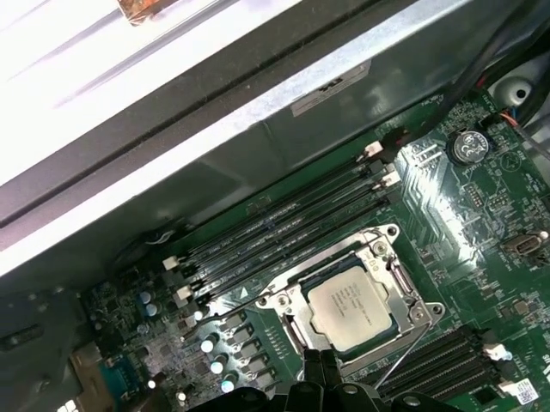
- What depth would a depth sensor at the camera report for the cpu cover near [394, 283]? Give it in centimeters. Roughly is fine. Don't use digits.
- Twenty-one centimetres
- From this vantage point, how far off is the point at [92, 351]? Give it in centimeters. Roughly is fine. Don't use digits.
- Twenty-one centimetres
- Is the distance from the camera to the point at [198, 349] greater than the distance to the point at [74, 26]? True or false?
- False
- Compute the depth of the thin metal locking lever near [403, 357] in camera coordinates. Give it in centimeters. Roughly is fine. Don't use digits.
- Twenty-one centimetres
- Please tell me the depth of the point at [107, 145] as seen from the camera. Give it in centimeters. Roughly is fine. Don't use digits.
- Eight centimetres
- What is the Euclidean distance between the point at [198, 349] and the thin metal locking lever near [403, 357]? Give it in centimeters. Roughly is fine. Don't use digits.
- Thirteen centimetres
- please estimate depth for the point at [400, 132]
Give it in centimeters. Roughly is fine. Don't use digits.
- Twenty centimetres
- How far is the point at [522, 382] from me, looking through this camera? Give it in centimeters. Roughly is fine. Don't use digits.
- Twenty centimetres
